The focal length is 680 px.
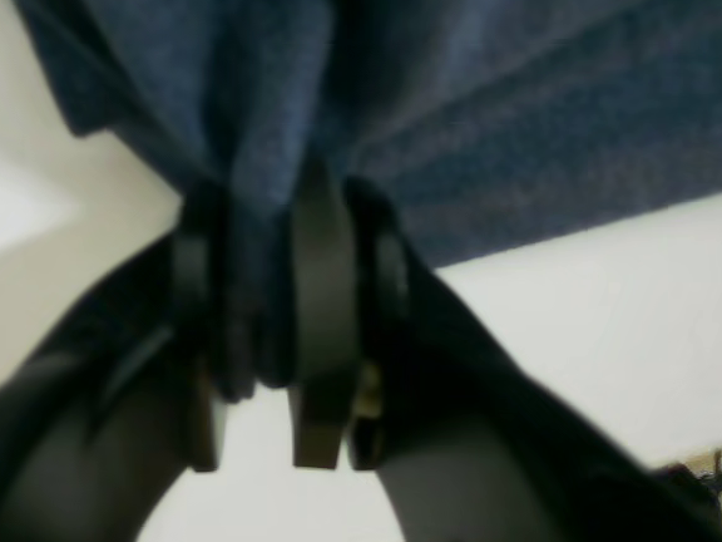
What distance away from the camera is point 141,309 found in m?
0.084

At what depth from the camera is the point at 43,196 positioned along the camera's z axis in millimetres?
115

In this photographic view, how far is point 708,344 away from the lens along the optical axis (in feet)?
0.445

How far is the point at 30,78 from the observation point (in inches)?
4.25

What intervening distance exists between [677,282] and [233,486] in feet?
0.304

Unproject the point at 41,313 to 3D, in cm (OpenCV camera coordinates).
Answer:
(-6.0, 0.8, 12.1)

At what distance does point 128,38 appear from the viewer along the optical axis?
0.099 metres

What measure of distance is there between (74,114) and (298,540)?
94mm

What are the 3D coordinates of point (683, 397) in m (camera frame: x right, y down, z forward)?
(0.061, 0.024, 0.138)

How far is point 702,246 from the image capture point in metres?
0.129

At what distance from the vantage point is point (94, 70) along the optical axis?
10.3 centimetres

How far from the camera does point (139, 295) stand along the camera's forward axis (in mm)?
86

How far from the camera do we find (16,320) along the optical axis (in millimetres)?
122

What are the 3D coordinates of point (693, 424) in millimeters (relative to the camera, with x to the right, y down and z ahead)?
(64, 30, 141)
